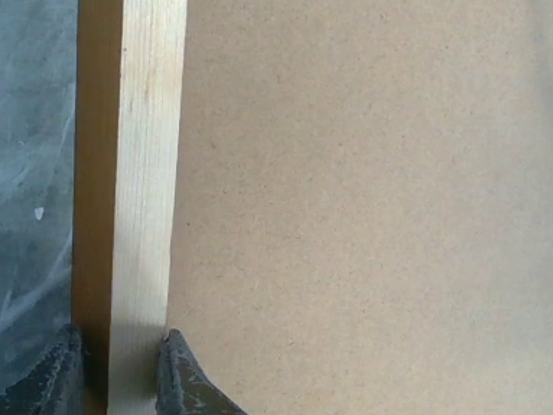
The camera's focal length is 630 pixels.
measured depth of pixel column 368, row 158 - 7in
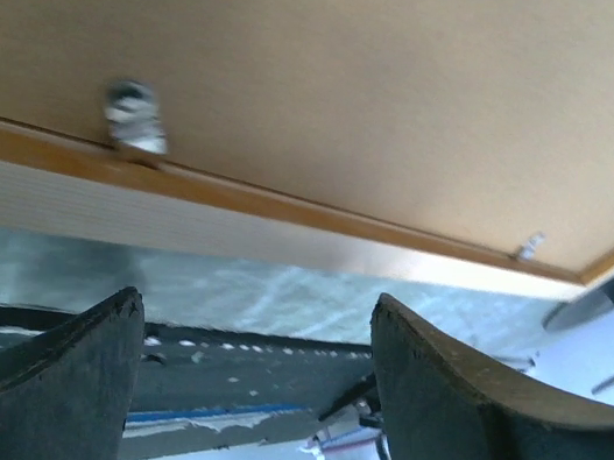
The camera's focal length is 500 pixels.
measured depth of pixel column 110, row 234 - 4in
